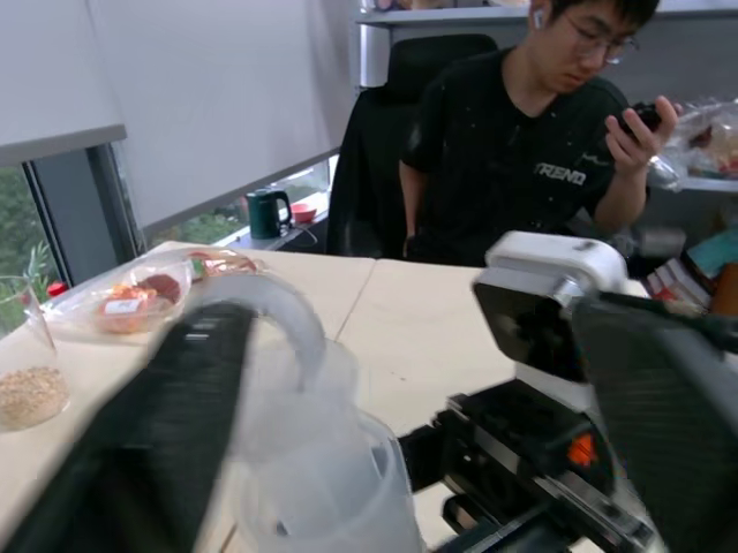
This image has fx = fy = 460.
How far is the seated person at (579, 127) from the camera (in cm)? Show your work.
Real size ≈ 47.7 cm
Opposite edges: (405, 141), (675, 120)
Size in the image = √((675 - 405)² + (141 - 120)²) = 271 px
Depth = focal length · real size / size in the image = 460 · 47.7 / 271 = 81.0 cm
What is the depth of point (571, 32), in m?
0.756
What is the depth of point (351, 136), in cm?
114.5
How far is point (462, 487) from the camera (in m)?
0.178
